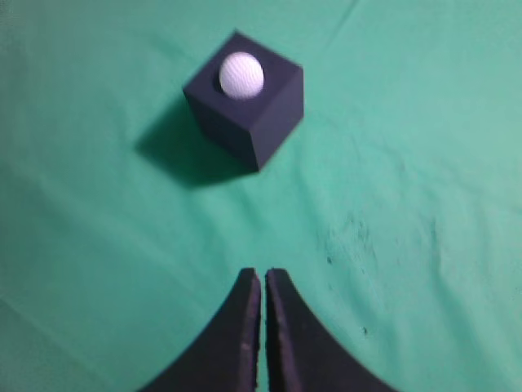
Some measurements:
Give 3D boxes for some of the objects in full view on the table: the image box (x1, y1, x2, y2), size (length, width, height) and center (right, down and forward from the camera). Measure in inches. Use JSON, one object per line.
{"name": "black box", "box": [183, 31, 303, 171], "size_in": [3.4, 3.3, 3.3], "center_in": [-0.5, -3.4, 15.7]}

